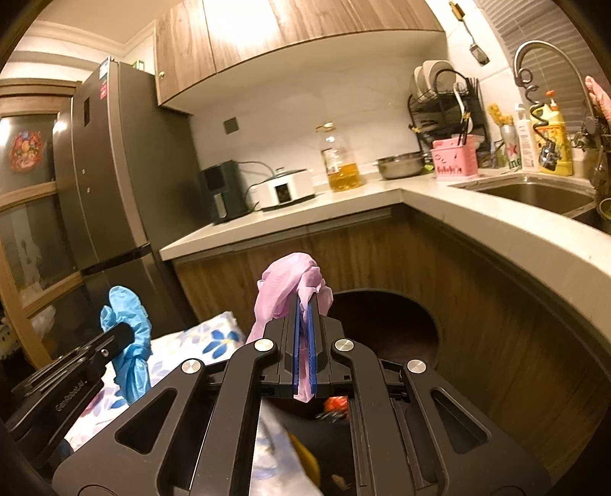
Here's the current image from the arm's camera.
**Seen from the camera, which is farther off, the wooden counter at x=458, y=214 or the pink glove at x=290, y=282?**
The wooden counter

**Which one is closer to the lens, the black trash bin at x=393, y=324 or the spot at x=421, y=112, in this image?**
The black trash bin at x=393, y=324

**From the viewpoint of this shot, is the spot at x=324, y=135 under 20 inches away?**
No

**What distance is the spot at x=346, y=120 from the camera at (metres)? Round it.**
1.16 metres

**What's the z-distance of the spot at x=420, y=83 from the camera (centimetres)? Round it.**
80 centimetres

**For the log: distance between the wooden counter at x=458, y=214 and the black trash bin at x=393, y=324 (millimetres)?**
220 millimetres

